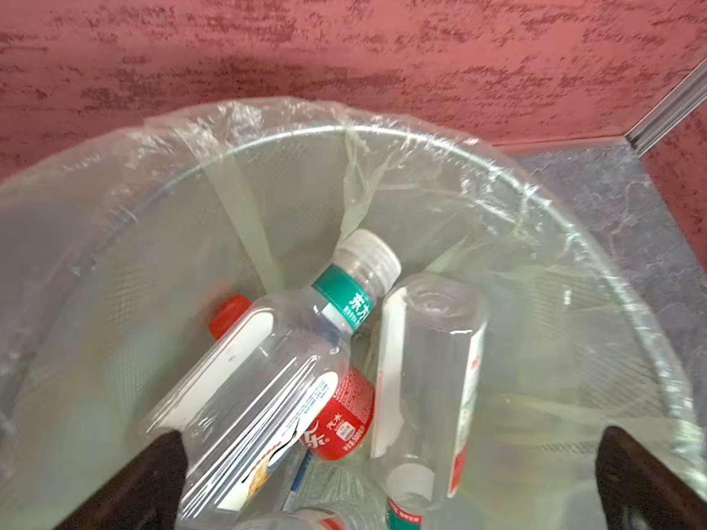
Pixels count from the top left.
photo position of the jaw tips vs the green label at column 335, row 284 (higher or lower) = lower
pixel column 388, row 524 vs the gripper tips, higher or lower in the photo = lower
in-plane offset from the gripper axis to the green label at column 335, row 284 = 3.3 cm to the left; 7.1 cm down
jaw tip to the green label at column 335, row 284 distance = 18.1 cm
